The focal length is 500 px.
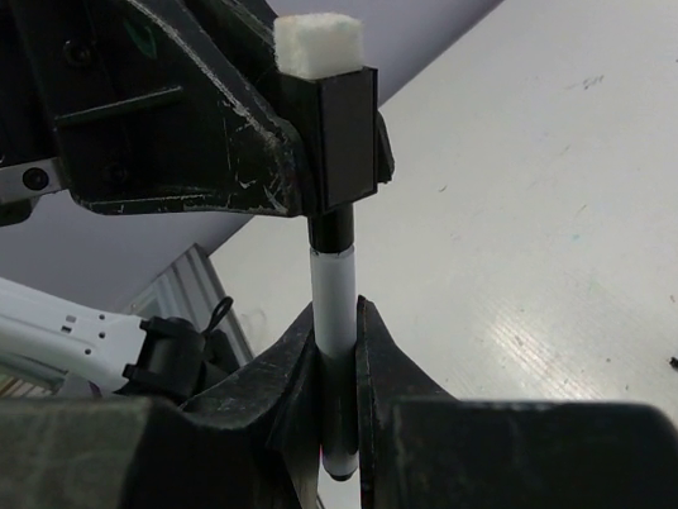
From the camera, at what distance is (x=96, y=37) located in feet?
0.414

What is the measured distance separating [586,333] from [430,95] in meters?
0.426

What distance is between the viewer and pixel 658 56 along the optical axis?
548 millimetres

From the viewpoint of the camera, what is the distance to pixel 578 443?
3.2 centimetres

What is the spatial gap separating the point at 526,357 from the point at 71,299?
0.661 m

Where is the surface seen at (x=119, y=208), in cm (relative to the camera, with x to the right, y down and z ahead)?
(-5.5, -1.2, 12.7)

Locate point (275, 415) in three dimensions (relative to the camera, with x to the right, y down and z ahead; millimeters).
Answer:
(-9, 23, 73)

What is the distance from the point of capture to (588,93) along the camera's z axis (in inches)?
22.47

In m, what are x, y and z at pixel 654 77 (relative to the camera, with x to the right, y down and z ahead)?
(0.353, -0.197, 0.535)

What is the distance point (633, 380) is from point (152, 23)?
1.404 ft

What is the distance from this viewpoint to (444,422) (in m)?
0.034

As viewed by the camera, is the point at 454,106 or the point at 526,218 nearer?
the point at 526,218

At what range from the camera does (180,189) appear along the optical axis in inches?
4.73

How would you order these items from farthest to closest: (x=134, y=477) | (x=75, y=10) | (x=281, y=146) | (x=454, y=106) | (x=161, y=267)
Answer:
(x=161, y=267) > (x=454, y=106) > (x=75, y=10) > (x=281, y=146) > (x=134, y=477)

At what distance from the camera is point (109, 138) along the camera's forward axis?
0.133 m

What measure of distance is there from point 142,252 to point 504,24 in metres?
0.646

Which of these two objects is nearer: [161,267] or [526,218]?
[526,218]

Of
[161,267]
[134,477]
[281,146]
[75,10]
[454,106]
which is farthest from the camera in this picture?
[161,267]

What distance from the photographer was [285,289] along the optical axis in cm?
65.6

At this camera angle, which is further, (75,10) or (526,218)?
(526,218)

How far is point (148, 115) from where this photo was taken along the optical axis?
0.394ft

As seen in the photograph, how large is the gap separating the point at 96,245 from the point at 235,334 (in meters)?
0.268

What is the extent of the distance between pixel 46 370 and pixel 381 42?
0.718 m
